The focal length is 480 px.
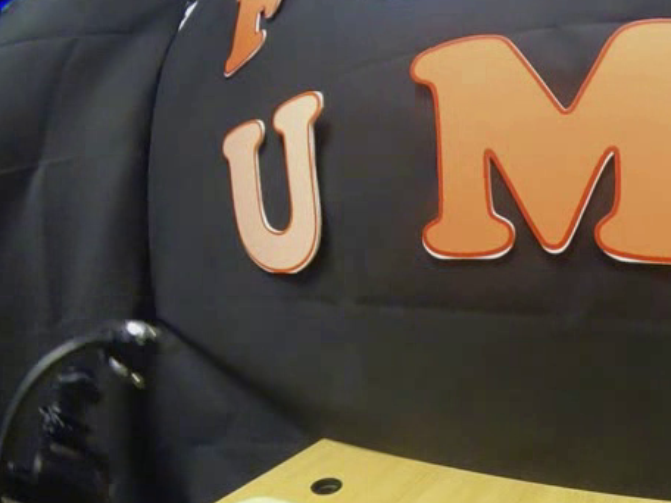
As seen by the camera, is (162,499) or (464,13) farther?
(162,499)

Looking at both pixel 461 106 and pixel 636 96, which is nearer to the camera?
pixel 636 96

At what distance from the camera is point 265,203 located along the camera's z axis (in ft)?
2.669

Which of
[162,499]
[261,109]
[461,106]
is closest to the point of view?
[461,106]

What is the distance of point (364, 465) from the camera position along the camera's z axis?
2.494ft

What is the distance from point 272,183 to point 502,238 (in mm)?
423

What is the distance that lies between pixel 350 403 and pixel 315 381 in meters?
0.081

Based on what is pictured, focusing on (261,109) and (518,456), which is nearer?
(518,456)

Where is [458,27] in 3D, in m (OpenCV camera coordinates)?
(0.117, -0.340, 0.550)

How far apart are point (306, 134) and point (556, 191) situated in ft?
1.335

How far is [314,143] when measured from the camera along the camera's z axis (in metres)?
0.719

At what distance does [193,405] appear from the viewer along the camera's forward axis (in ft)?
3.374

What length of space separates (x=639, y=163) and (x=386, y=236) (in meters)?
0.339

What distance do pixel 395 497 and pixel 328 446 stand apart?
250mm

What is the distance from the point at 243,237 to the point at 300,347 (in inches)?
9.81

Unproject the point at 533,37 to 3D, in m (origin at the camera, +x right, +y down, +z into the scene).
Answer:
(0.191, -0.300, 0.478)

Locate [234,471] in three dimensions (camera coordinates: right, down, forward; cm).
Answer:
(-27.3, 53.0, 97.7)

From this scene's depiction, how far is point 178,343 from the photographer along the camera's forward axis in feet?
3.486

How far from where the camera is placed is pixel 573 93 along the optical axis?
44.6cm

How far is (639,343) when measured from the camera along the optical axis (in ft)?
1.398

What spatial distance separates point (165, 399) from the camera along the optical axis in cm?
106.3

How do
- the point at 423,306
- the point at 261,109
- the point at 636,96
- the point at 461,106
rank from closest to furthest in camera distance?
the point at 636,96 → the point at 461,106 → the point at 423,306 → the point at 261,109

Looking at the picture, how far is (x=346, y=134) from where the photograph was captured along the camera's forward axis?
26.65 inches
